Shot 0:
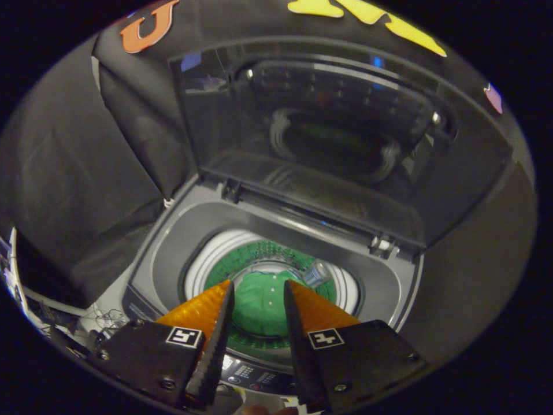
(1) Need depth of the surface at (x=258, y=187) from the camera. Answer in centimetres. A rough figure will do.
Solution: Roughly 25 centimetres
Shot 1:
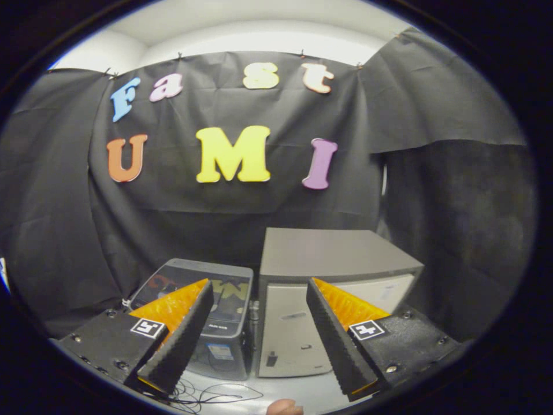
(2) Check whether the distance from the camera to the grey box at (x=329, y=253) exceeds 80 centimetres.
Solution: No
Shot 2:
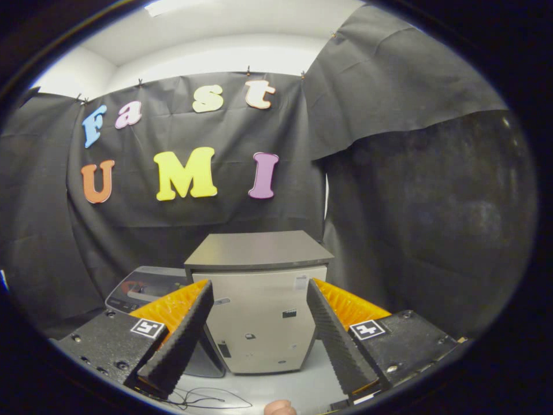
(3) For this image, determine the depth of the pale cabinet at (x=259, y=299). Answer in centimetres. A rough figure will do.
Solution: Roughly 47 centimetres
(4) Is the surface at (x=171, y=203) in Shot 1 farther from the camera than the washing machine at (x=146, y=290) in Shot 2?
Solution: Yes
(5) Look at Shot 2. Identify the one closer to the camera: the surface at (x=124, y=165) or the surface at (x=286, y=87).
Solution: The surface at (x=124, y=165)
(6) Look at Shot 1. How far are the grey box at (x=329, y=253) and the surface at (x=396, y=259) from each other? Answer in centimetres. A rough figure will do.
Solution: Roughly 19 centimetres
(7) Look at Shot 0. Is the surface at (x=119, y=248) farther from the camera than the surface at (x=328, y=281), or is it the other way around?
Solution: The surface at (x=119, y=248)
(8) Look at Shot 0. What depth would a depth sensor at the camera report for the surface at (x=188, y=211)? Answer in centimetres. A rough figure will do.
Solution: Roughly 24 centimetres
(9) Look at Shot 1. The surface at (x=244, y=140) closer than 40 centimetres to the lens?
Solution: No
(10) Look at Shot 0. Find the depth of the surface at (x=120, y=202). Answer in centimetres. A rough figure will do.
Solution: Roughly 76 centimetres
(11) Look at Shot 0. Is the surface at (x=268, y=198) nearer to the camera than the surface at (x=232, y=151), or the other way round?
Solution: The surface at (x=232, y=151)
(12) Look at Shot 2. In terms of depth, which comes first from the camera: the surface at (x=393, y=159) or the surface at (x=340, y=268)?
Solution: The surface at (x=393, y=159)
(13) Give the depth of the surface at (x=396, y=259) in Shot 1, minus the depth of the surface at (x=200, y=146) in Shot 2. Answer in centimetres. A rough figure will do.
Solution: -59 centimetres
